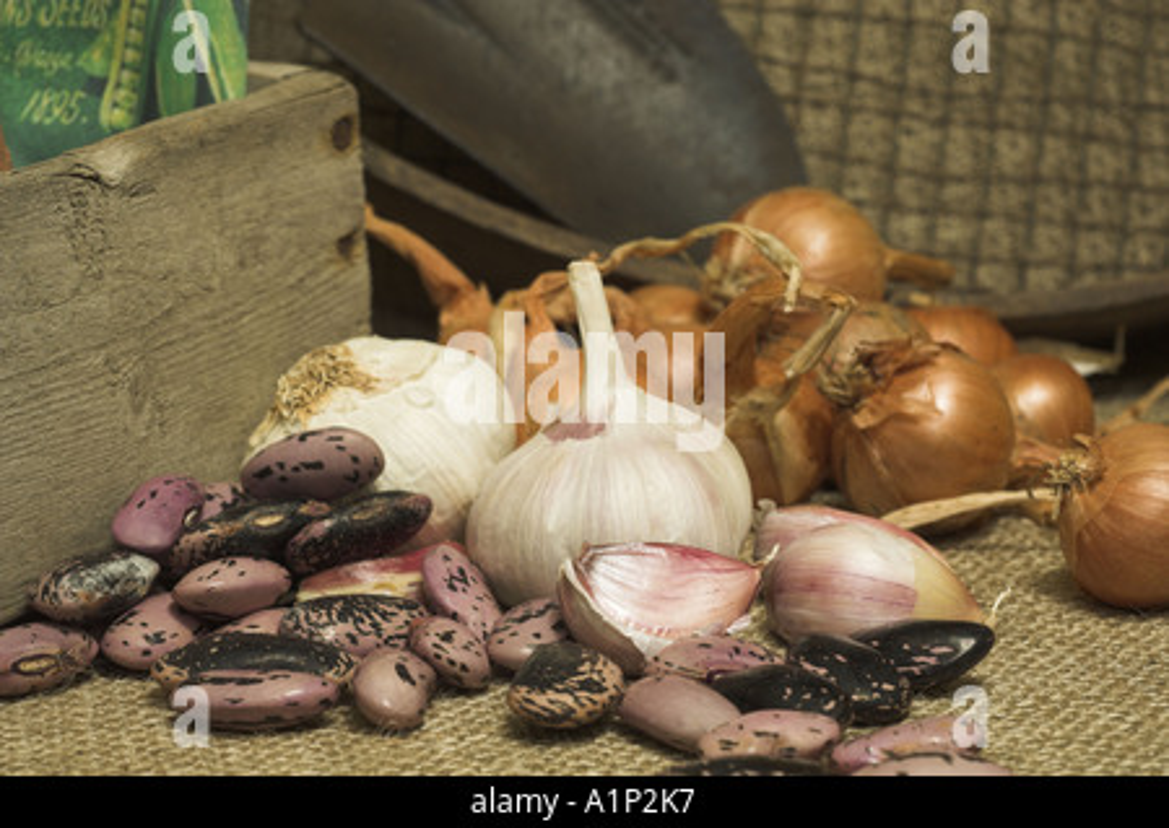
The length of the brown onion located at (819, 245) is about 4.7 cm.
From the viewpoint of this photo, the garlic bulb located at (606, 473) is 35.8 cm away.
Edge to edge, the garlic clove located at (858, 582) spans 1.7 cm.
